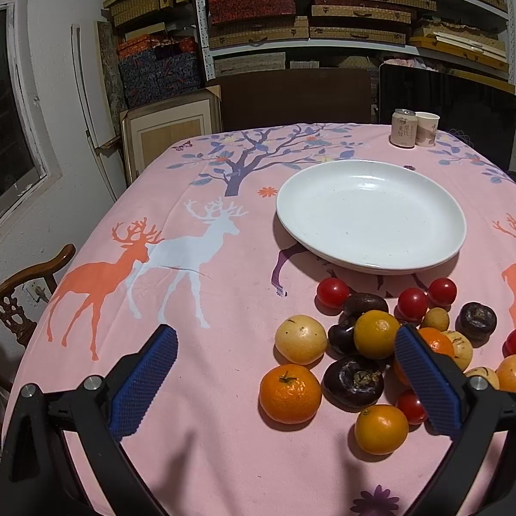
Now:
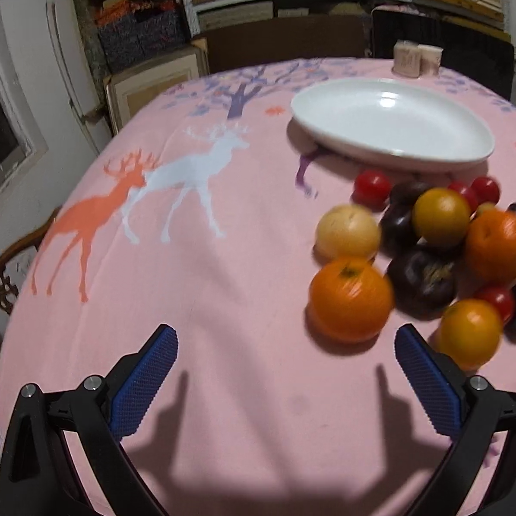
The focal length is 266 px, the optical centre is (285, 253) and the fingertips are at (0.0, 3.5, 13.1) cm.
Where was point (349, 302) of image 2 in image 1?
[284, 400]
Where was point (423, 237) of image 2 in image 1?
[359, 349]
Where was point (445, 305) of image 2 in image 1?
[369, 403]
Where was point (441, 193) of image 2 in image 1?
[378, 315]
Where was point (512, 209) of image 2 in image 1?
[464, 310]
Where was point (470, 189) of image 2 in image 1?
[425, 293]
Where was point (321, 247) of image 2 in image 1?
[278, 348]
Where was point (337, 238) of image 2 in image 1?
[288, 346]
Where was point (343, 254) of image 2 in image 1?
[292, 357]
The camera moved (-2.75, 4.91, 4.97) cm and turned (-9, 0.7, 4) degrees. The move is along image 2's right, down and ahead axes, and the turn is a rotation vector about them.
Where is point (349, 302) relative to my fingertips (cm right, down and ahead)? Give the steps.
Match in image 1: (284, 400)
Lens distortion: significant, but it mostly cancels in the depth
With the camera's turn undone = (284, 400) rotated by (9, -0.7, -4) degrees = (289, 349)
Shift in x = 289 − 349 = -60 px
Pixels from centre = 289 − 285 = 4 px
Depth = (focal length × move right − pixels from centre × move ahead) / shift = (266 × (-2.75) − 4 × 4.97) / (-60) = (-731.5 − 19.88) / (-60) = -751.38 / (-60) = 12.5 cm
Right of the camera = (x − centre x) × depth / focal length = (349 − 285) × 12.5 / 266 = 3.0 cm
Down from the camera = (y − centre y) × depth / focal length = (302 − 253) × 12.5 / 266 = 2.3 cm
From the fingertips = (right, down, depth) − fingertips = (3.0, 2.3, 12.5) − (0.0, 3.5, 13.1) = (3.0, -1.2, -0.6) cm
Between the fingers? maybe
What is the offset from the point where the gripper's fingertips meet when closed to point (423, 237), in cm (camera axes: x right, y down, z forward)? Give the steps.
Match in image 1: (359, 349)
Lens distortion: too large to triangulate
Estimated depth ≈ 15.0 cm
Right of the camera ≈ 8.6 cm
Down from the camera ≈ -1.0 cm
From the fingertips = (right, down, depth) − fingertips = (8.6, -1.0, 15.0) − (0.0, 3.5, 13.1) = (8.6, -4.5, 1.9) cm
Between the fingers? no
